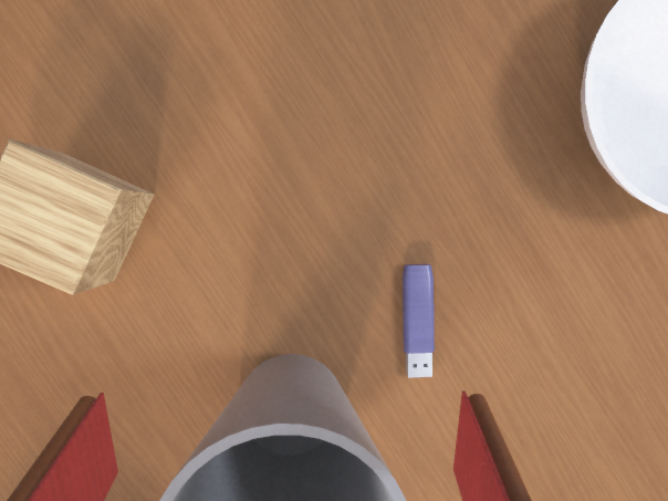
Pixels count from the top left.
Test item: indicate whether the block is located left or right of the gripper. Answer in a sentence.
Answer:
Horizontally, the block is offset from the gripper to the left.
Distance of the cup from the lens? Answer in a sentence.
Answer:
The estimated depth of the cup from the camera is 23.2 centimetres.
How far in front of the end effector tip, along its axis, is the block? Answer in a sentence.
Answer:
To be level with the block, the gripper must still advance 8.2 centimetres.
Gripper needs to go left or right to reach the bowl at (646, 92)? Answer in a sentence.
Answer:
To center on the bowl, the arm must translate right.
